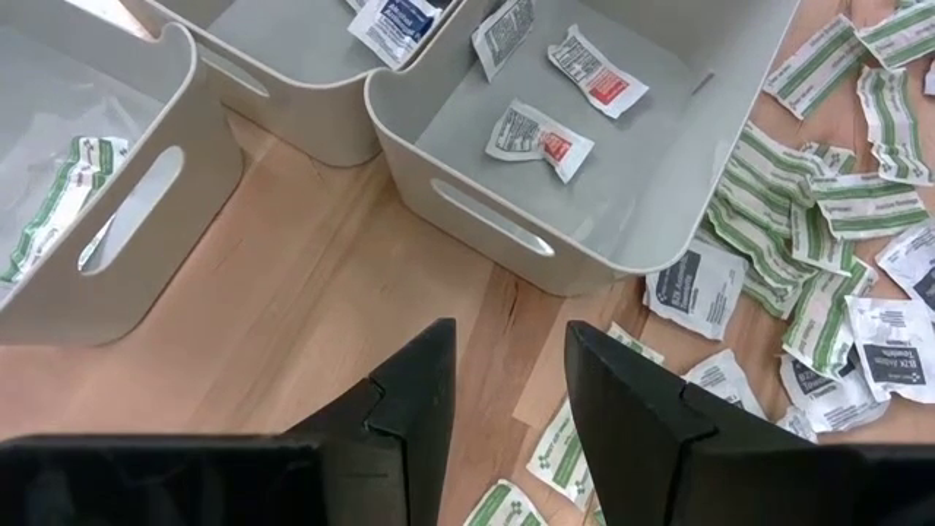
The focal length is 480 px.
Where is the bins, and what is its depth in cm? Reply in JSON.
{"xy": [614, 174], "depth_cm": 26.9}
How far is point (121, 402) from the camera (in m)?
0.212
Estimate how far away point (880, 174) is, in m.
0.288
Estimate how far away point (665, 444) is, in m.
0.063
